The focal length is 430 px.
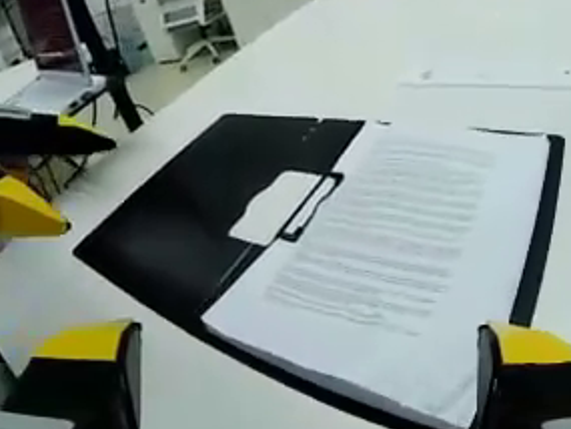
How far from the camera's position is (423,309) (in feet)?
0.92

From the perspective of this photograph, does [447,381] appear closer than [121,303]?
Yes

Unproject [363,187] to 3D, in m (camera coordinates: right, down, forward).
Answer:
(0.075, -0.025, 0.401)

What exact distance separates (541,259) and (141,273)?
0.37 meters

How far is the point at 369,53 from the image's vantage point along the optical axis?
0.68 m

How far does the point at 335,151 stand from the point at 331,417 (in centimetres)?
30.9

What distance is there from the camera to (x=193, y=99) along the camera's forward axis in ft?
2.49

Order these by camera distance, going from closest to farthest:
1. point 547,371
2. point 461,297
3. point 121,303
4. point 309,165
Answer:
1. point 547,371
2. point 461,297
3. point 121,303
4. point 309,165

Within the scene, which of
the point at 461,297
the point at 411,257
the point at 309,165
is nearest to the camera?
the point at 461,297

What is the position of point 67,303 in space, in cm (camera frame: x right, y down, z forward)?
(-23.9, 10.6, 41.8)

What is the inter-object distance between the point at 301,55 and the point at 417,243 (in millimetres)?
550

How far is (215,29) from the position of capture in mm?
3335

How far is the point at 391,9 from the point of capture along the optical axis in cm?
83.4

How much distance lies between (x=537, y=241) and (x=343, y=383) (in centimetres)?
18.4

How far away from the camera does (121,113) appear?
0.79 meters

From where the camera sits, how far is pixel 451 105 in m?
0.47

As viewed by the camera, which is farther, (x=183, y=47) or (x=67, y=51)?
(x=183, y=47)

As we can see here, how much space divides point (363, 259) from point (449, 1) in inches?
28.42

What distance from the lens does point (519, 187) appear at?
330mm

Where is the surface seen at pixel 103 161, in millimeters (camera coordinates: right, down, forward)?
(-313, -83, 675)

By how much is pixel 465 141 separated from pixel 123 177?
475 millimetres

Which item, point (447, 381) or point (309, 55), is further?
point (309, 55)

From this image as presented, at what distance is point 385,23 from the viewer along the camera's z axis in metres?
0.77
